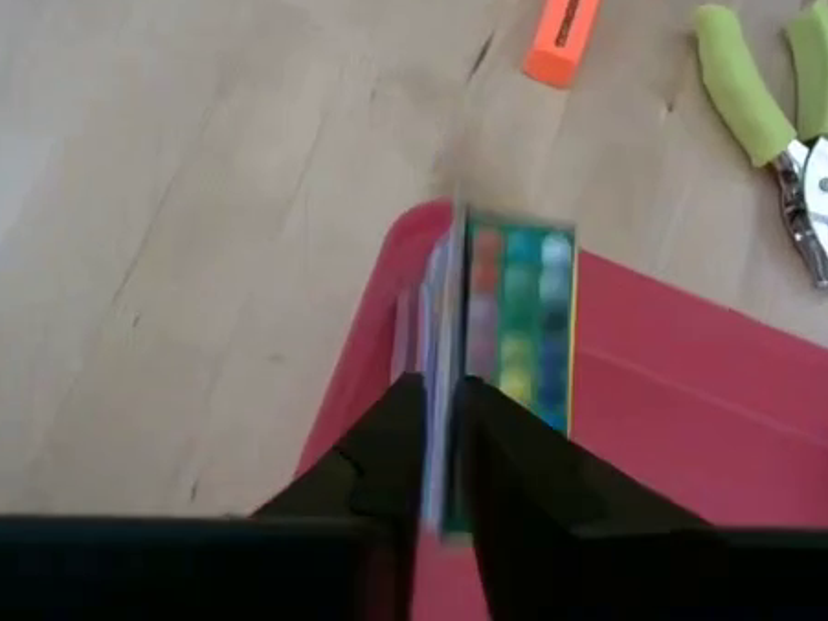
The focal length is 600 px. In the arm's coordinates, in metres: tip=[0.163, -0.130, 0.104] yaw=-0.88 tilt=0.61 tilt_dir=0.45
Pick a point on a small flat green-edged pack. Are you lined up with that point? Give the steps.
Small flat green-edged pack: at (509, 309)
Spot straight below the gripper: (360, 423)
Offset right in the image ≈ 0.019 m
Offset up in the image ≈ 0.020 m
Image right, in the arm's axes = (cos(yaw), sin(yaw)) = (cos(-0.88), sin(-0.88)) = (0.637, -0.771)
Image up, in the arm's axes = (-sin(yaw), cos(yaw)) = (0.771, 0.637)
Move = offset right · image right + offset up · image up = 0.019 · (0.637, -0.771) + 0.020 · (0.771, 0.637) = (0.028, -0.002) m
New position = tip + move = (0.163, -0.130) + (0.028, -0.002) = (0.191, -0.132) m
Length of the move = √(0.028² + (-0.002)²) = 0.028 m
Lined up (within 0.02 m)? 0.028 ≥ 0.02, so no
